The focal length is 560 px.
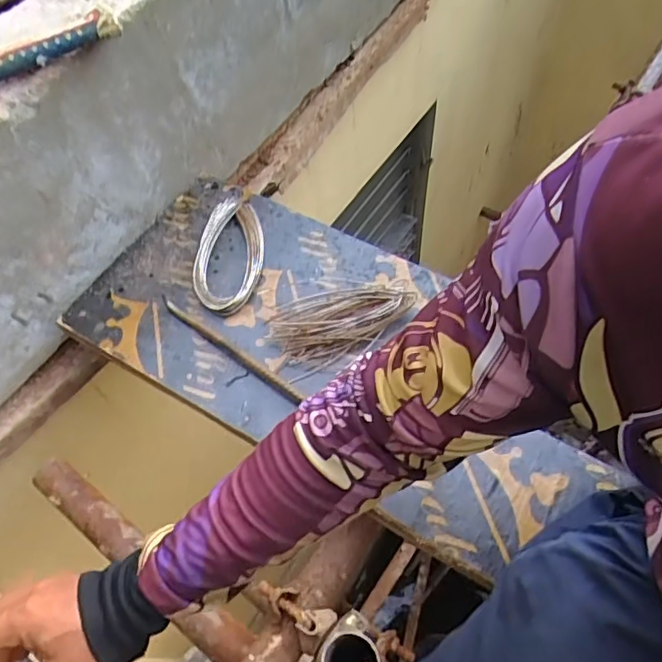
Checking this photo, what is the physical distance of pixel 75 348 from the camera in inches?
30.97

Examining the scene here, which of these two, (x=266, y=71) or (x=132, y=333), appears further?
(x=266, y=71)

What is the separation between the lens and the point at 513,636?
0.440 meters

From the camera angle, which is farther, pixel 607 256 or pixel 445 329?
pixel 445 329

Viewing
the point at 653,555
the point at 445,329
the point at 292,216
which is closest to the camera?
the point at 445,329

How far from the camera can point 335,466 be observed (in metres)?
0.390

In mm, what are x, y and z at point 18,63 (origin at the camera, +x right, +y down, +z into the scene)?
(-318, -272, 572)

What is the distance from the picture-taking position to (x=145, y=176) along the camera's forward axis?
2.512 feet

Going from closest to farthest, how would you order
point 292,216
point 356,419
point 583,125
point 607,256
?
point 607,256 → point 356,419 → point 292,216 → point 583,125

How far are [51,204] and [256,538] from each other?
0.482 meters

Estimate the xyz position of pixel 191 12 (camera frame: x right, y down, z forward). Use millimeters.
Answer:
(-177, -403, 710)

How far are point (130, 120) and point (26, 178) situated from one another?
0.151 m

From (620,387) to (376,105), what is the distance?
113.7 cm

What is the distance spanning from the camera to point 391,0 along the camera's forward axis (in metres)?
1.123

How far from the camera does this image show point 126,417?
94.1 cm

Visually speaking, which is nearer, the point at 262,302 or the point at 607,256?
the point at 607,256

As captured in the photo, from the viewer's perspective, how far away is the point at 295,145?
1.018m

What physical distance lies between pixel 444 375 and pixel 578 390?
7.0cm

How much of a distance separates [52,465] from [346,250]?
18.77 inches

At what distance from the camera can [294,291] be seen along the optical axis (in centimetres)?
69.9

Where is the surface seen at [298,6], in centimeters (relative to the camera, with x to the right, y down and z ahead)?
(-5.2, -52.5, 91.0)

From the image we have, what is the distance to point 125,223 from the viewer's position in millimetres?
769

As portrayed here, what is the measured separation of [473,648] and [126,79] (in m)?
0.703
